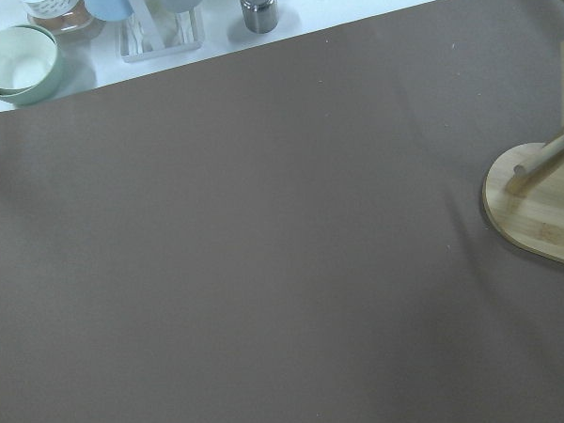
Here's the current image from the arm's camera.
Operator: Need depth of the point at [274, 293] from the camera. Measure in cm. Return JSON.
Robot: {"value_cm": 47.5}
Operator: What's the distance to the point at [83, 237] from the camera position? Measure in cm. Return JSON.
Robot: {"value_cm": 51.8}
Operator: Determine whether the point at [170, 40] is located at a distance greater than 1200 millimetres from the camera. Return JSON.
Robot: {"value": false}
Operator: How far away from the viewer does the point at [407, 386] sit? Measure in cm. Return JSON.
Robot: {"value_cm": 43.2}
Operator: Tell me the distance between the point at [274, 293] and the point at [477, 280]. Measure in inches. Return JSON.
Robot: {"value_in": 8.5}
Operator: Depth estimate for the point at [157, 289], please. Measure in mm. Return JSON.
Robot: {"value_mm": 489}
